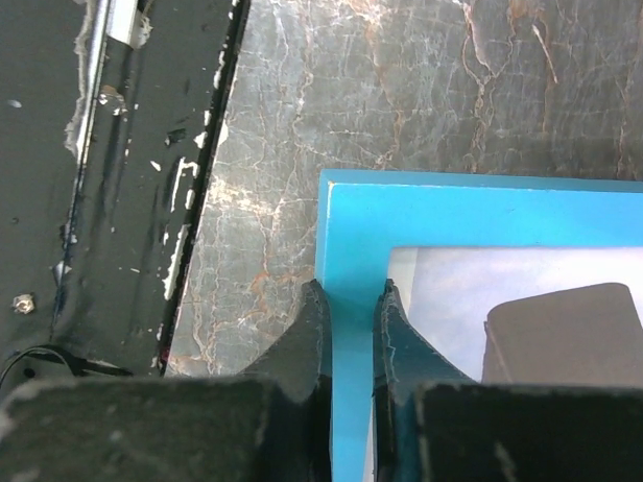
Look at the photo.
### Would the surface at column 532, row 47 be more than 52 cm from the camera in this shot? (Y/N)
N

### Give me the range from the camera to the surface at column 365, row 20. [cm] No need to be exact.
It's about 24 cm away.

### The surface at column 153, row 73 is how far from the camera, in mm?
246 mm.

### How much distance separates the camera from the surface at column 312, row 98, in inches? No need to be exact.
The surface at column 312, row 98 sits about 10 in away.

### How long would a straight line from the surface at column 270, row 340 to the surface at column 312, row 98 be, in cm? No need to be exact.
Best guess: 14 cm.

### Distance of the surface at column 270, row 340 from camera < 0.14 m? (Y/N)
N

